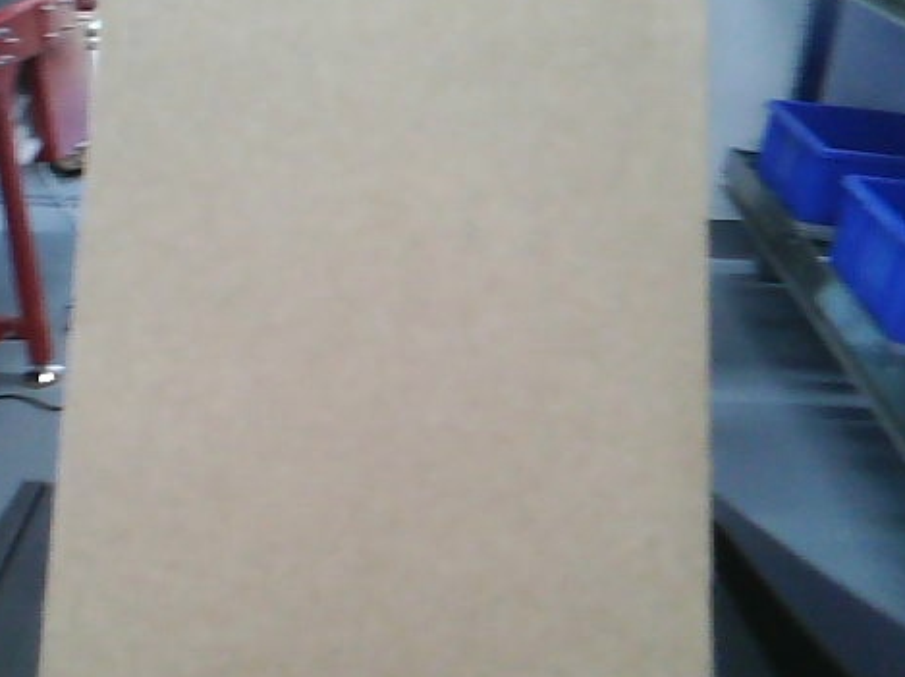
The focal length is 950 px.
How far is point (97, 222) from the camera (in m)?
0.079
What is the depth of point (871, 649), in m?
0.073
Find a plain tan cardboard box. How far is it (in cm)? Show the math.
Position in the image: (383, 315)
Opposite edges: (76, 312), (707, 312)
Size in pixels = 707 - 76 = 631 px
Physical size ≈ 5.2 cm
Distance = focal length · physical size / size in pixels = 950 · 5.2 / 631 = 7.8 cm
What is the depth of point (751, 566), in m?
0.084
